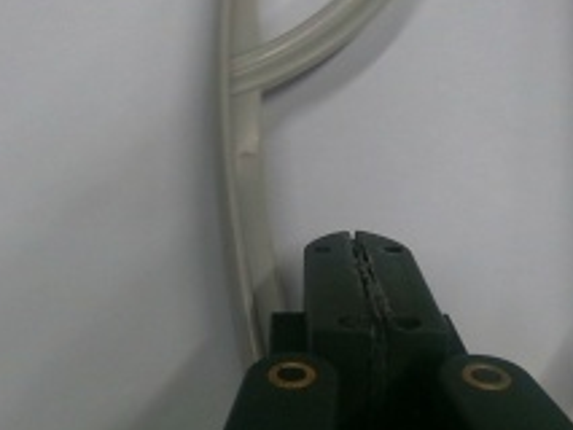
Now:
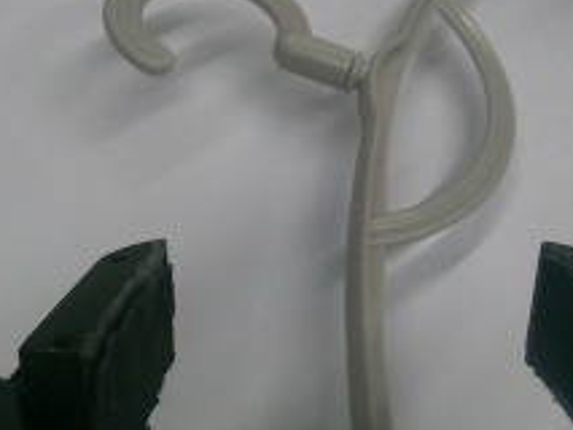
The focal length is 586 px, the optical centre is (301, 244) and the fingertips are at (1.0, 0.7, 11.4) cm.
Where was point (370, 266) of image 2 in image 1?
[231, 119]
